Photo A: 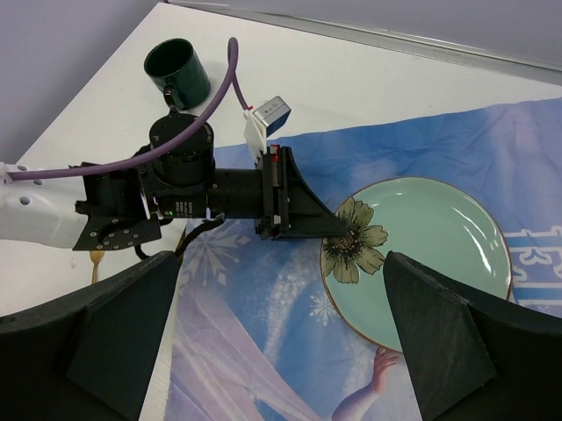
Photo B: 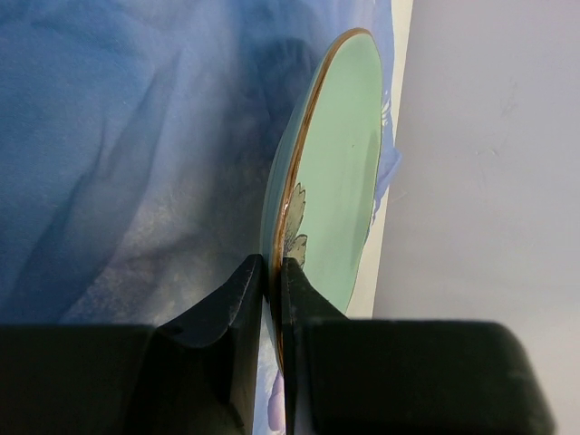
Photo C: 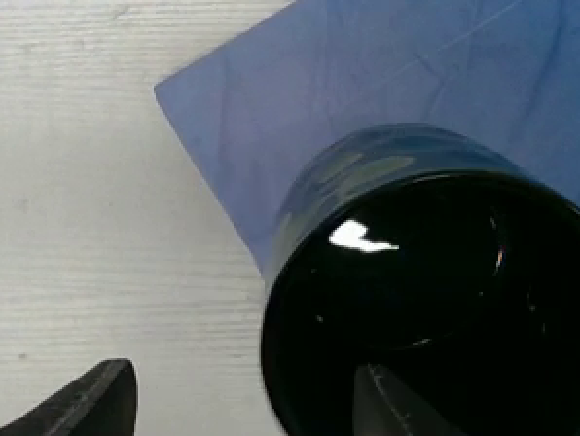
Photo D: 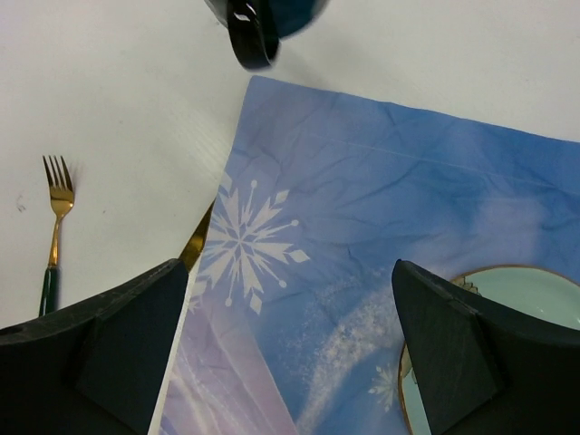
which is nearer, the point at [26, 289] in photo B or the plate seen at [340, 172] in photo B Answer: The point at [26, 289] in photo B.
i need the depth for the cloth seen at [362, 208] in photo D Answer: 33.6 centimeters.
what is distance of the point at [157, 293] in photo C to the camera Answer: 35.5 centimeters.
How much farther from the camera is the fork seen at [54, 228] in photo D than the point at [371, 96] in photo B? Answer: 12.1 centimeters.
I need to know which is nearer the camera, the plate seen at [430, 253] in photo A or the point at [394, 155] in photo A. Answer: The plate seen at [430, 253] in photo A.
